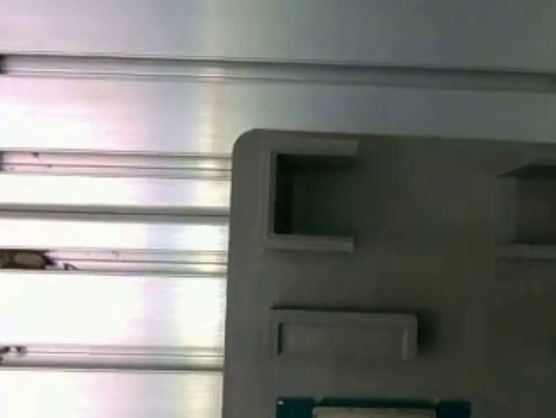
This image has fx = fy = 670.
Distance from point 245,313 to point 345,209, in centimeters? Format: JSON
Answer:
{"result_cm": 5.8}
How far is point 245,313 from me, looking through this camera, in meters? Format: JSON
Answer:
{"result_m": 0.266}
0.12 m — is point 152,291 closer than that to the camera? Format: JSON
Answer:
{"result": false}
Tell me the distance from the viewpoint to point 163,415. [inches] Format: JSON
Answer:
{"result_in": 10.8}
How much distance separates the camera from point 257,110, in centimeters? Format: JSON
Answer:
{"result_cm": 27.6}
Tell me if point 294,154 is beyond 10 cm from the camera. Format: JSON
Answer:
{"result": true}
